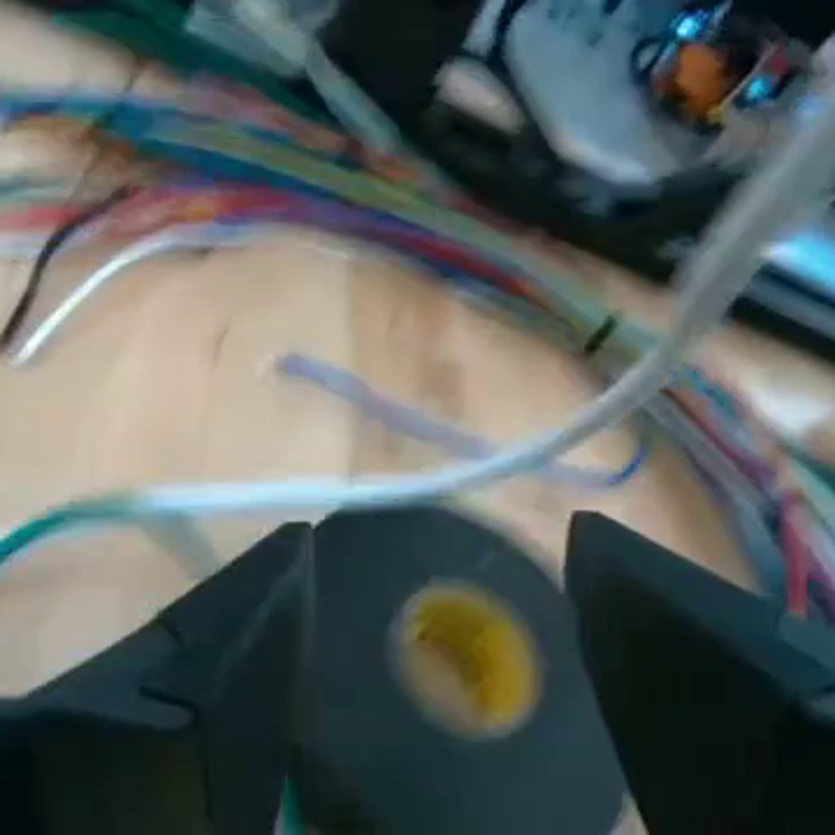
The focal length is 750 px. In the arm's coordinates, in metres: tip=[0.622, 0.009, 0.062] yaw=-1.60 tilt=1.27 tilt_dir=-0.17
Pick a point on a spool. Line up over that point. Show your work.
Spool: pixel (451, 727)
Going straight down, the gripper lands at: (343, 675)
Gap right in the picture: about 0.021 m
Gap up in the picture: about -0.003 m
Picture right, in the arm's axes = (cos(yaw), sin(yaw)) = (cos(-1.60), sin(-1.60)) = (-0.029, -1.000)
Picture up, in the arm's axes = (-sin(yaw), cos(yaw)) = (1.000, -0.029)
Move = gap right * picture right + gap up * picture up = 0.021 * (-0.029, -1.000) + (-0.003) * (1.000, -0.029) = (-0.004, -0.021) m
Goal = tip + move = (0.622, 0.009) + (-0.004, -0.021) = (0.618, -0.012) m
Distance to move = sqrt((-0.004)^2 + (-0.021)^2) = 0.021 m
Lined up before the move (within 0.02 m)? 0.021 >= 0.02, so no
